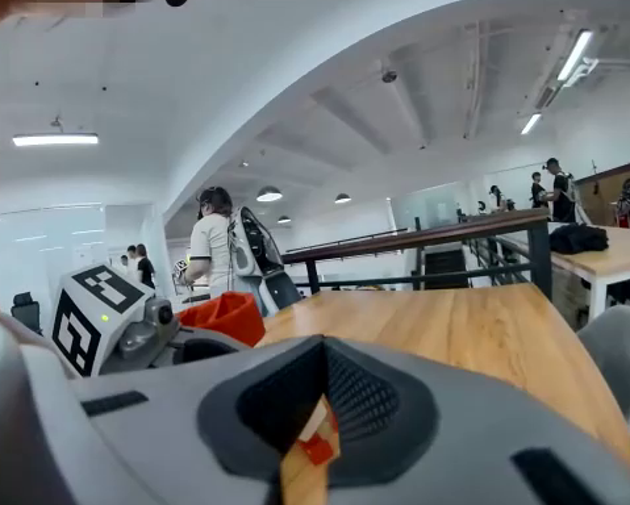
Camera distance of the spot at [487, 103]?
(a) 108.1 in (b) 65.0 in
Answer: a
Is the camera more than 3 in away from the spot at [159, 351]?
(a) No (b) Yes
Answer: b
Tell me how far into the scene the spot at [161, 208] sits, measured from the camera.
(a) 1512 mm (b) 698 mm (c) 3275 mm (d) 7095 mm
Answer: c
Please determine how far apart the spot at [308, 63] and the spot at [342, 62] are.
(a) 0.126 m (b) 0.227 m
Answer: b
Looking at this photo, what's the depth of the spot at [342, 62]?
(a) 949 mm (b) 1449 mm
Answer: a
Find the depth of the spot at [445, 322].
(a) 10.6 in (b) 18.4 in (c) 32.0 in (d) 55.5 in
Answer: b
